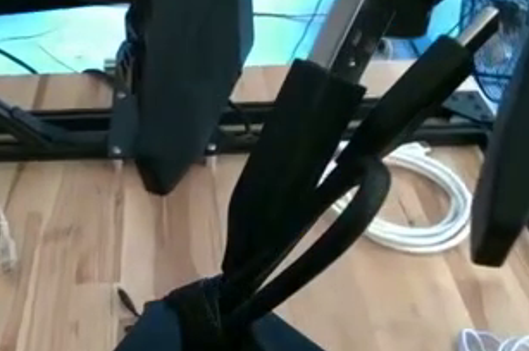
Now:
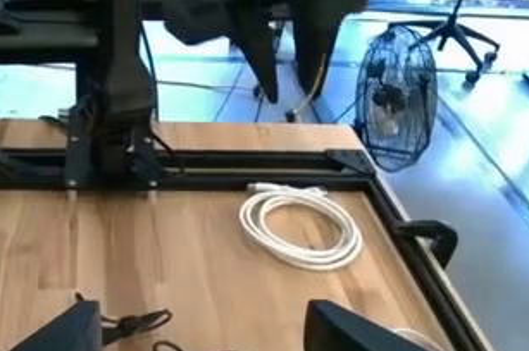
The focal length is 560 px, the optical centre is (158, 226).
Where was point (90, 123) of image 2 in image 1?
[129, 78]
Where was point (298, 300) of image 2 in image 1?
[393, 293]
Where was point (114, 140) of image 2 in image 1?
[162, 95]
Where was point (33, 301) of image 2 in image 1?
[70, 299]
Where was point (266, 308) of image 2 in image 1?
[351, 306]
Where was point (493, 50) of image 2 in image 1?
out of view
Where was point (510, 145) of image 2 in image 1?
out of view
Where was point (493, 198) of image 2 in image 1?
out of view
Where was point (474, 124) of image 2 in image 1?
out of view
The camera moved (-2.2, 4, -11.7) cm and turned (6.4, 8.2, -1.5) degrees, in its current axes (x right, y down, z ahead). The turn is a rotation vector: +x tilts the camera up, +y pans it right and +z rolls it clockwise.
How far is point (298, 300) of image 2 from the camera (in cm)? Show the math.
Match in image 1: (393, 293)
Lens distortion: small
Without the rotation = (393, 293) rotated by (-6.4, -8.2, 1.5) degrees = (305, 358)
Disparity in y = 358 - 300 = 58 px
Pixels from centre = 358 - 226 = 132 px
Depth = (focal length * move down - pixels from centre * move ahead) / disparity = (560 * 4 - 132 * (-11.7)) / 58 = (2240 - (-1544.4)) / 58 = 3784.4 / 58 = 65.2 cm
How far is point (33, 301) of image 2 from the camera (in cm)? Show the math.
Match in image 1: (70, 299)
Lens distortion: small
Without the rotation = (70, 299) rotated by (-6.4, -8.2, 1.5) degrees = (-20, 364)
Disparity in y = 364 - 301 = 63 px
Pixels from centre = 364 - 226 = 138 px
Depth = (focal length * move down - pixels from centre * move ahead) / disparity = (560 * 4 - 138 * (-11.7)) / 63 = (2240 - (-1614.6)) / 63 = 3854.6 / 63 = 61.2 cm
